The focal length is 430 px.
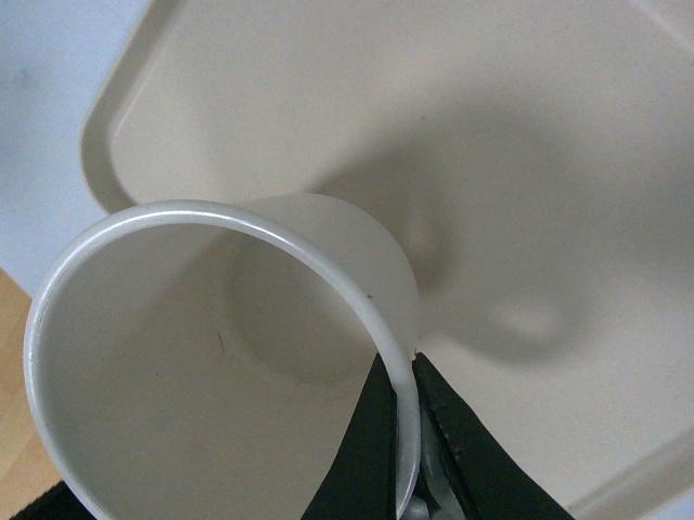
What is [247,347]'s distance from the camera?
0.18 m

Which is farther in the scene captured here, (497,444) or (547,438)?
(547,438)

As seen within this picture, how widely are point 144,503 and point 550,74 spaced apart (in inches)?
7.27

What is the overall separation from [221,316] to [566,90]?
15.9 centimetres

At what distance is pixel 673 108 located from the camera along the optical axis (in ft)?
0.49

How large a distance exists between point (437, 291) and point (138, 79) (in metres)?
0.17

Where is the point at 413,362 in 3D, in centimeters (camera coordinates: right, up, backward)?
(1.4, -2.0, -9.0)

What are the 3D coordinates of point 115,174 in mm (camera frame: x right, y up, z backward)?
(-115, 45, -212)

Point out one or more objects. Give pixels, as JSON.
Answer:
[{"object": "mug", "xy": [196, 412]}]

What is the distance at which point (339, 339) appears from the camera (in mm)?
186

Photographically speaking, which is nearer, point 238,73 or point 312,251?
point 312,251

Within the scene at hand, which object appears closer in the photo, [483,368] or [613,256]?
[613,256]

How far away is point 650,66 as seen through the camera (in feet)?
0.49

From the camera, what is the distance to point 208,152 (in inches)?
7.79

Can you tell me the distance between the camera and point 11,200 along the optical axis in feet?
0.78

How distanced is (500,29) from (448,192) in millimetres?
62

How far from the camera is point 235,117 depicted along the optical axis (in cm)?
19.1

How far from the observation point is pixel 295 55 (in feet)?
0.59
